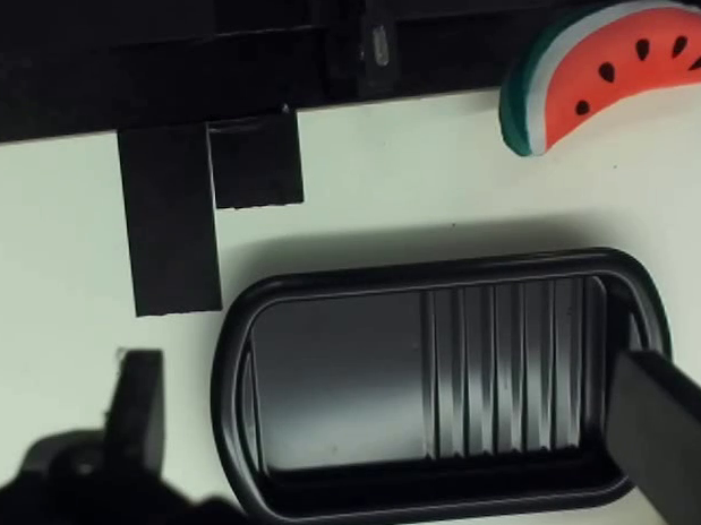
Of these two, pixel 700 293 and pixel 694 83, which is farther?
pixel 700 293

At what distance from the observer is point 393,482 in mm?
503

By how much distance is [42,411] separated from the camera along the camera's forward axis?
469mm

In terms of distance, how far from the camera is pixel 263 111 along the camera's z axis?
45.5 cm

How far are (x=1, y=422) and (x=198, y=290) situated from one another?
0.466 ft

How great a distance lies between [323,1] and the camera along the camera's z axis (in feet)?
1.43

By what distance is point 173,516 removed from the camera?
0.307 feet

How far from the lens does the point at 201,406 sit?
0.48 m

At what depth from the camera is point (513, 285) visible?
49.3cm

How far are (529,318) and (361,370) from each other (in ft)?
0.33

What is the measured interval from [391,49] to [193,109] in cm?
11.3

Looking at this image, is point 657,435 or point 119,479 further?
point 657,435

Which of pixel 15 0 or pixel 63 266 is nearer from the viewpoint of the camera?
pixel 15 0

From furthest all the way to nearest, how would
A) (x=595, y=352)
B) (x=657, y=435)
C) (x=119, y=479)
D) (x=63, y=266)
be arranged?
(x=595, y=352)
(x=63, y=266)
(x=657, y=435)
(x=119, y=479)

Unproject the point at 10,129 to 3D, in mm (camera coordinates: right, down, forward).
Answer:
(-484, -191, 1134)

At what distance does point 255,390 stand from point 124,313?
0.09m

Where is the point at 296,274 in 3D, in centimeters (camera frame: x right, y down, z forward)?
(-3.0, 0.7, 45.2)

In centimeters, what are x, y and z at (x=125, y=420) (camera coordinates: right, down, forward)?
(-3.4, 2.4, 12.3)

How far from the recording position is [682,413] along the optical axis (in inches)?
5.61

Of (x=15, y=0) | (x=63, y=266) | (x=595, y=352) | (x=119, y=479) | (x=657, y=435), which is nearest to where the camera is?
(x=119, y=479)

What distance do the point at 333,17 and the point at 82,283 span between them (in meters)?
0.20

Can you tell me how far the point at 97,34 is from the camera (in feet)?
1.38

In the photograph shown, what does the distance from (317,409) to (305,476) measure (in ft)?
0.14
